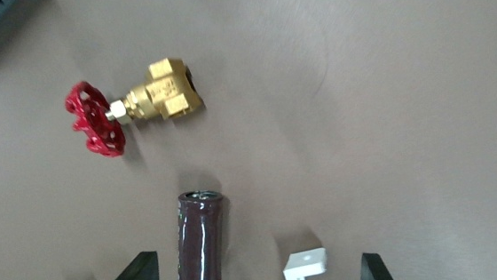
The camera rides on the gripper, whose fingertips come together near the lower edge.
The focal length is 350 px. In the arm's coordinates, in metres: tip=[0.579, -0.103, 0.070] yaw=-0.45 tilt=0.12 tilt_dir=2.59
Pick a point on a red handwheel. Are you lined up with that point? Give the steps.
Red handwheel: at (103, 131)
Going straight down, the gripper lands at: (279, 221)
Error right in the image ≈ -0.106 m
Error up in the image ≈ 0.066 m
Image right, in the arm's axes = (cos(yaw), sin(yaw)) = (cos(-0.45), sin(-0.45)) = (0.900, -0.435)
Image up, in the arm's axes = (-sin(yaw), cos(yaw)) = (0.435, 0.900)
Move = error right × image right + error up × image up = -0.106 × (0.900, -0.435) + 0.066 × (0.435, 0.900) = (-0.067, 0.106) m
New position = tip + move = (0.579, -0.103) + (-0.067, 0.106) = (0.512, 0.003) m
Length of the move = √((-0.067)² + 0.106²) = 0.125 m
Lined up (within 0.02 m)? 0.125 ≥ 0.02, so no
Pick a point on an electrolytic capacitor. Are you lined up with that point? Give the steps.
Electrolytic capacitor: at (199, 240)
Going straight down, the gripper lands at: (279, 221)
Error right in the image ≈ -0.049 m
Error up in the image ≈ -0.006 m
Image right, in the arm's axes = (cos(yaw), sin(yaw)) = (cos(-0.45), sin(-0.45)) = (0.900, -0.435)
Image up, in the arm's axes = (-sin(yaw), cos(yaw)) = (0.435, 0.900)
Move = error right × image right + error up × image up = -0.049 × (0.900, -0.435) + (-0.006) × (0.435, 0.900) = (-0.047, 0.016) m
New position = tip + move = (0.579, -0.103) + (-0.047, 0.016) = (0.532, -0.087) m
Length of the move = √((-0.047)² + 0.016²) = 0.050 m
Lined up (within 0.02 m)? 0.050 ≥ 0.02, so no
